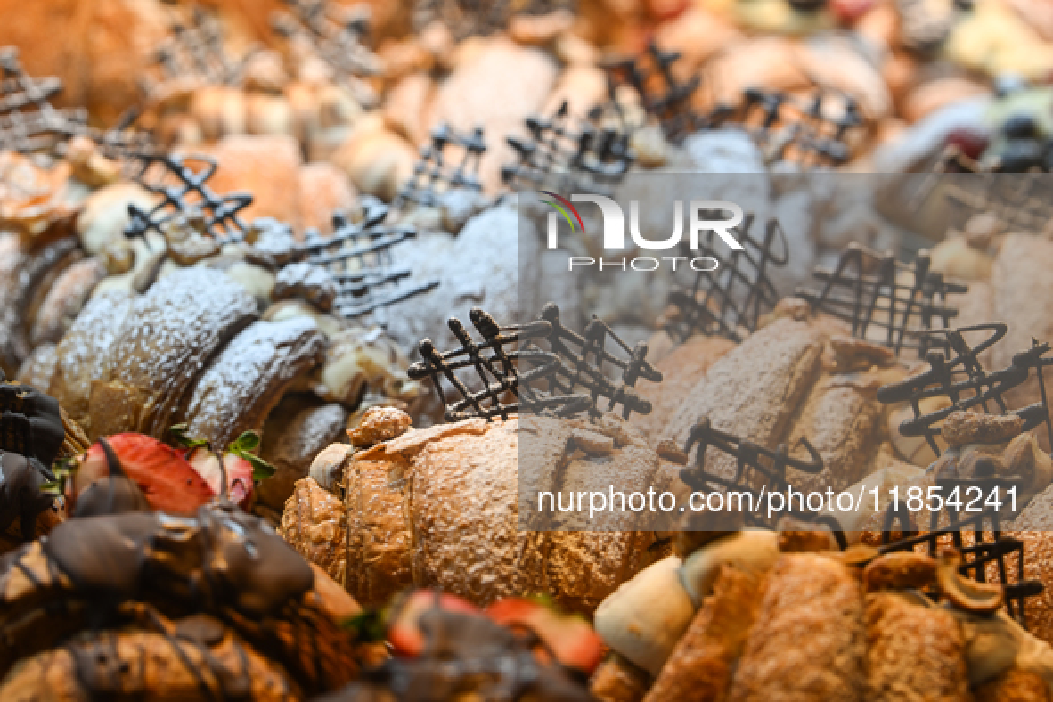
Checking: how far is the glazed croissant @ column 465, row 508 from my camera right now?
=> I'd estimate 35.1cm.
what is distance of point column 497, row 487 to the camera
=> Somewhere near 35.5cm.
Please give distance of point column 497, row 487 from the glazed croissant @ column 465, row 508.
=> Just about 1.2cm.
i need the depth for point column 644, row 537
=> That's 35.9cm.
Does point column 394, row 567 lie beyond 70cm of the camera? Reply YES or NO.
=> NO
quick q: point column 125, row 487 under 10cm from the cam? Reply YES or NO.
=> NO
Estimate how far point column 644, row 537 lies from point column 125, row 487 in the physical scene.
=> Best guess: 15.4cm.
